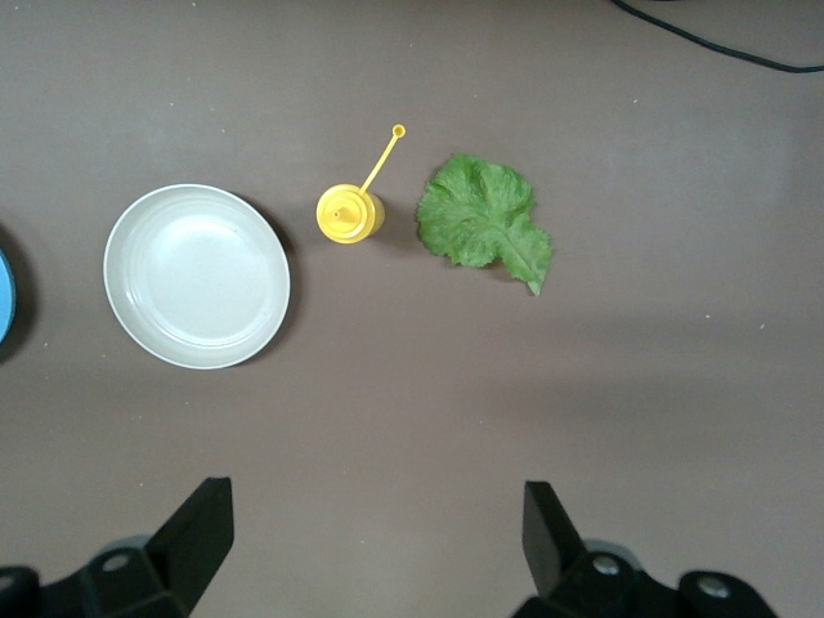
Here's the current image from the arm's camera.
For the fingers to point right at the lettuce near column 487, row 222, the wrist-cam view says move up.
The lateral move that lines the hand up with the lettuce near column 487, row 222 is 9.0 cm to the right.
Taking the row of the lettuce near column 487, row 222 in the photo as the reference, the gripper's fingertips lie below it.
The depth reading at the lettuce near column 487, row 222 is 52.4 cm.
